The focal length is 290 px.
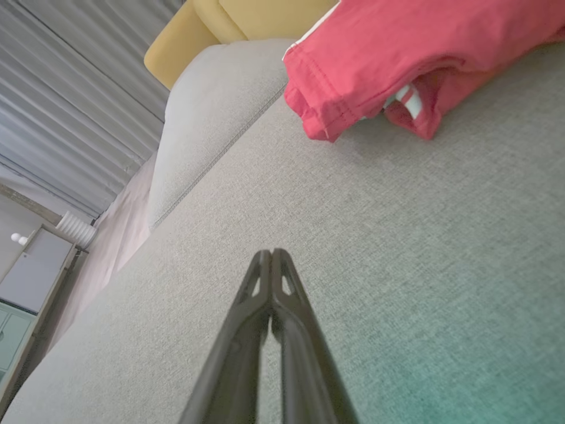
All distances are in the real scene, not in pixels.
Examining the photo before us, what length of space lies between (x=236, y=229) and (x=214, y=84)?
74.5cm

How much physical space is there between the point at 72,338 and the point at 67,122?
12.330ft

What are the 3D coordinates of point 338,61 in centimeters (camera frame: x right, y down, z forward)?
(3.3, -9.1, 18.4)

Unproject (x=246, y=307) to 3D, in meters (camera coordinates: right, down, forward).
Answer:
(-0.010, 0.025, 0.075)

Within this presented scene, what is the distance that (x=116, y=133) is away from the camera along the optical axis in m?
3.442

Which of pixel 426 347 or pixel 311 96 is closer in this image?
pixel 426 347

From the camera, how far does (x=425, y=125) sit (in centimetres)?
16.4

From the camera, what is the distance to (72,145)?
10.910 ft

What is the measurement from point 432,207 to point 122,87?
12.833 feet

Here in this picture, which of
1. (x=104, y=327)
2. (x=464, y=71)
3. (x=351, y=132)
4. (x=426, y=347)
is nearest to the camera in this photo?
(x=426, y=347)

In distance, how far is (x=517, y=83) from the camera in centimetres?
15.9

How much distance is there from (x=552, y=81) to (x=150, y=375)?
304 millimetres

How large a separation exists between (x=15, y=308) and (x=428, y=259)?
9.111 feet

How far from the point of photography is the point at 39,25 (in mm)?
2805

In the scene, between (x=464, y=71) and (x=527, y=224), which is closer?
(x=527, y=224)

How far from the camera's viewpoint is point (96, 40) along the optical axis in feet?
9.929

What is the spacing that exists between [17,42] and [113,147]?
1298 mm

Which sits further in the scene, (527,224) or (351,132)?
(351,132)

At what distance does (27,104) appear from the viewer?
3.020 meters

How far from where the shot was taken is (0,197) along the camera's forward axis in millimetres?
2805

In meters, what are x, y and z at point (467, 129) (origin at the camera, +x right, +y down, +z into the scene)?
(0.099, -0.044, 0.161)

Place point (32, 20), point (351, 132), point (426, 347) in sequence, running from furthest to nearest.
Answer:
point (32, 20), point (351, 132), point (426, 347)

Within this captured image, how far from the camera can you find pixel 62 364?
0.344 m
